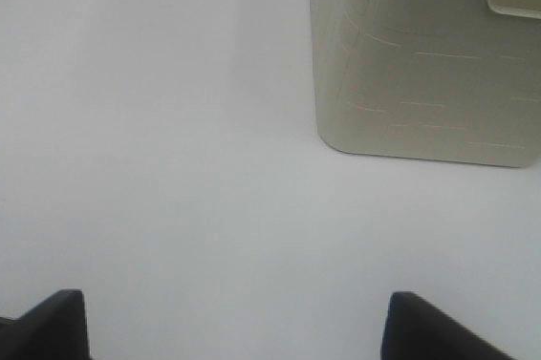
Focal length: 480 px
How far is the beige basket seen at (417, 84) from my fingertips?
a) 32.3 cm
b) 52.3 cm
a
